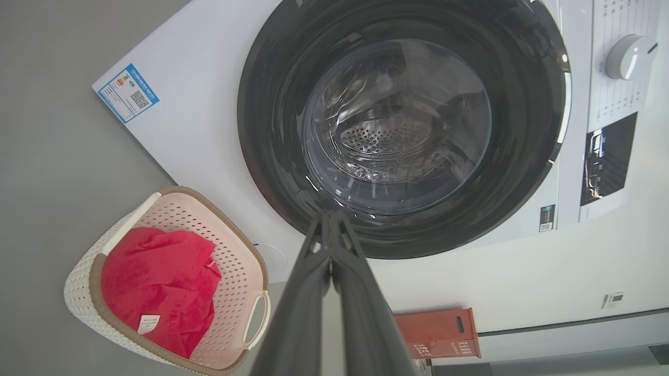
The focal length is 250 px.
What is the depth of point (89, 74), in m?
0.455
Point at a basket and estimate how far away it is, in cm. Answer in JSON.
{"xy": [175, 210], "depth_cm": 44.5}
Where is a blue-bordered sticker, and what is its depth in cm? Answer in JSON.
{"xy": [128, 95], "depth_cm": 43.4}
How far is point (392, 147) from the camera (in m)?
0.445
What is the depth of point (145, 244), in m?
0.403
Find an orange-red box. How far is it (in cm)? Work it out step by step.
Position in the image: (437, 332)
Endpoints: (435, 311), (439, 357)
Size in the image = sqrt((439 - 435)^2 + (357 - 311)^2) = 46 px
True size: about 23.4 cm
Depth = focal length * true size / size in the image = 250 * 23.4 / 46 = 127.2 cm
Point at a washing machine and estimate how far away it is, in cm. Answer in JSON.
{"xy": [428, 115], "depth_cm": 40.0}
